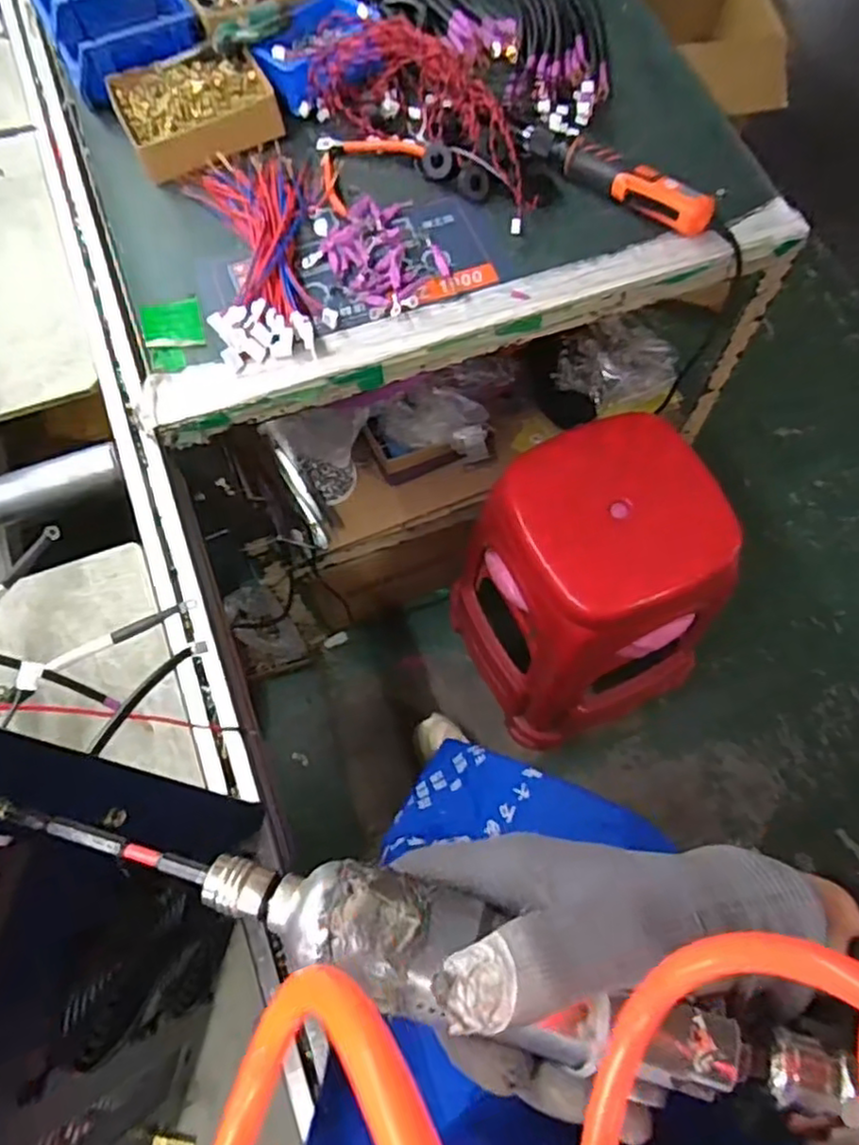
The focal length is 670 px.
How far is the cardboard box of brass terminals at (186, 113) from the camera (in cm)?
79.9
